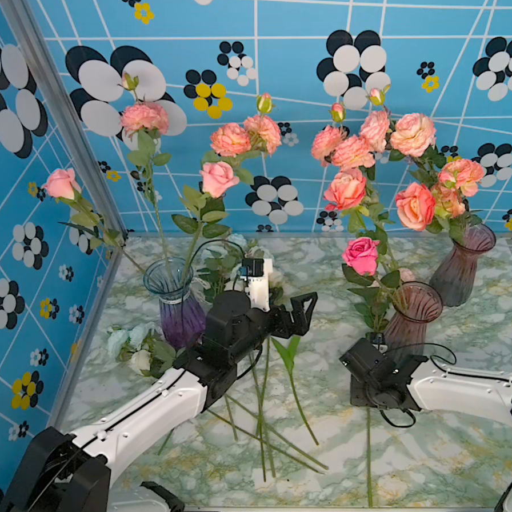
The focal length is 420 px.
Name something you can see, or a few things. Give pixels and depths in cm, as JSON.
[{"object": "single pink rose stem", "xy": [415, 203], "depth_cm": 68.7}, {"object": "pink peony flower stem", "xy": [376, 130], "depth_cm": 74.7}]
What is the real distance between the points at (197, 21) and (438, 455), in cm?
98.8
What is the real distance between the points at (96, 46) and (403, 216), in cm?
71.5
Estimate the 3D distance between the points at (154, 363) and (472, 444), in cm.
69.1
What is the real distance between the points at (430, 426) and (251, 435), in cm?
37.4
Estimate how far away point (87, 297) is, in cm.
110.6
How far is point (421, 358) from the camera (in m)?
0.671
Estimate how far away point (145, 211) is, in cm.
120.8
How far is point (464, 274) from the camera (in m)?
0.995
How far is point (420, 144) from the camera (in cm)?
74.5
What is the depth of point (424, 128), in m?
0.740
